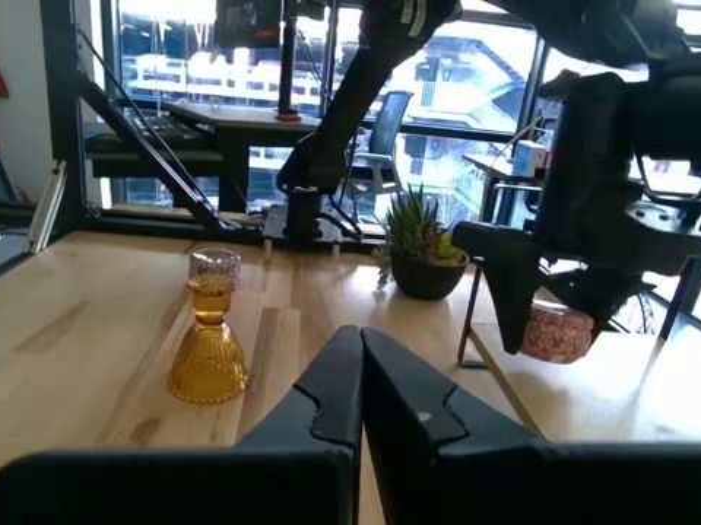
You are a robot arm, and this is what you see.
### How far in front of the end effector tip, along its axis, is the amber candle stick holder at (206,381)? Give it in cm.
22.9 cm

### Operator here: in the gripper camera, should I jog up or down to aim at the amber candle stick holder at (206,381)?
down

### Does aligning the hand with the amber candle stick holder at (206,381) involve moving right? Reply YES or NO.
NO

